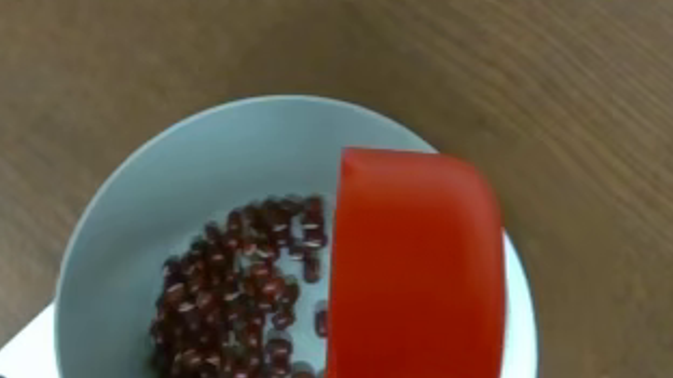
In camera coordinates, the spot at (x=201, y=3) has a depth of 13 in.
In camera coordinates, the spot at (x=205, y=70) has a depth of 12 in.
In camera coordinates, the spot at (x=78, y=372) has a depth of 7 in.
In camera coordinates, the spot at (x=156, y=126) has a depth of 12 in.
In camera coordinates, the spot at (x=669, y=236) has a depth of 11 in.
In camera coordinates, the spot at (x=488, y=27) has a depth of 12 in.
